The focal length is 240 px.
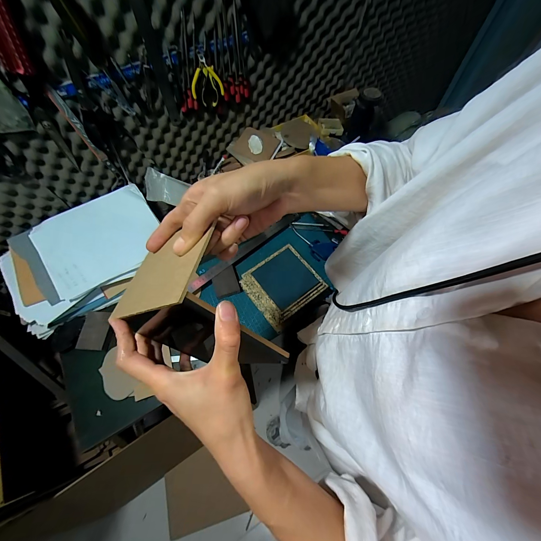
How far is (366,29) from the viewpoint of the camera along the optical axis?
0.812 m

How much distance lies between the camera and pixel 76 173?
636mm

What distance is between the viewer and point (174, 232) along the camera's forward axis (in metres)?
0.260

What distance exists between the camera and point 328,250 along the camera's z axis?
2.530 feet

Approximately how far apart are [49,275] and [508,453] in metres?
0.866

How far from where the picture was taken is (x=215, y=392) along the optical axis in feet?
0.602

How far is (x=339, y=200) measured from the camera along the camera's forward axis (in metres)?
0.269

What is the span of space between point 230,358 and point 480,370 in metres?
0.155

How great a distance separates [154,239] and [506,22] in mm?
1753

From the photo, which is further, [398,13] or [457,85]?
[457,85]

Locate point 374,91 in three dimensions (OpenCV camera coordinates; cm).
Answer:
(32.2, -55.6, 75.5)

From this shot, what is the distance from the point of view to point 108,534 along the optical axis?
1.069 metres

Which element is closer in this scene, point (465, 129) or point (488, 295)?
point (488, 295)

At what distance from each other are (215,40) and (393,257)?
0.677 m

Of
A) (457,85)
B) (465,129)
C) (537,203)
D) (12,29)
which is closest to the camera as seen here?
(537,203)

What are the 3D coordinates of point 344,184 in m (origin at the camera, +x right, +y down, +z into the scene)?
(0.079, -0.092, 0.257)

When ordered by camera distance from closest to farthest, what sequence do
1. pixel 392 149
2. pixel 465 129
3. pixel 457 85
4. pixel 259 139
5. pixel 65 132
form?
1. pixel 465 129
2. pixel 392 149
3. pixel 65 132
4. pixel 259 139
5. pixel 457 85

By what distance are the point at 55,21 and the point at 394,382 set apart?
2.393 feet

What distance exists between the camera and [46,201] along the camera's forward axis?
0.649 meters

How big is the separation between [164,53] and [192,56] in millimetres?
66

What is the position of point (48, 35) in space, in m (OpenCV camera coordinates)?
(-0.392, -0.415, 0.428)

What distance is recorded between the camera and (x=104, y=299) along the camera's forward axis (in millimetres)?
685

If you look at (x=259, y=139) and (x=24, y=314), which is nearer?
(x=24, y=314)
